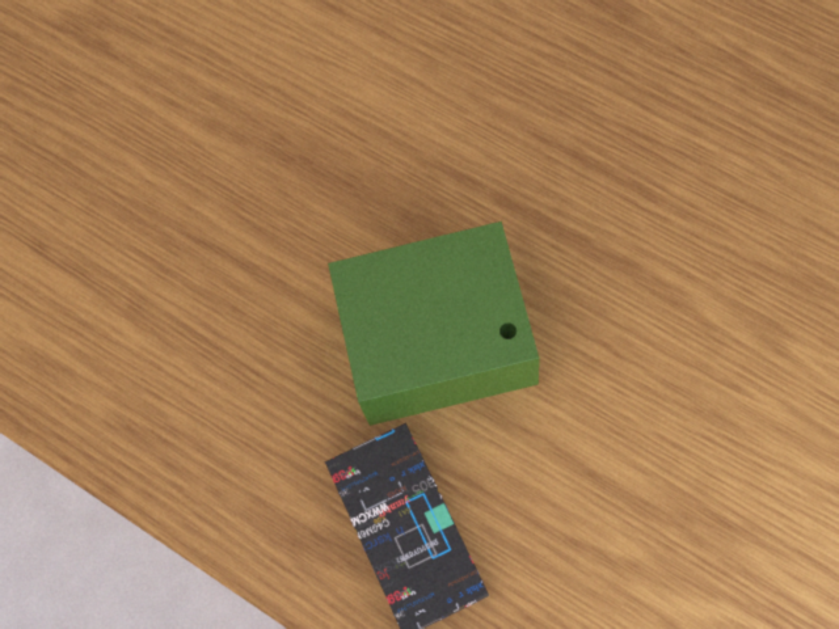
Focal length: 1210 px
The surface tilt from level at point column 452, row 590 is 0 deg.
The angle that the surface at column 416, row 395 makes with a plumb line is 0 deg.
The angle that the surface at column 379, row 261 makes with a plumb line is 90 deg.
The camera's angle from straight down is 20 deg.
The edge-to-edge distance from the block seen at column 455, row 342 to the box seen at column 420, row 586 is 1cm.
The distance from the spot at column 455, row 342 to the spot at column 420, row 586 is 18cm.
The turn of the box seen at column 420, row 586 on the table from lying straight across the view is 65 deg.
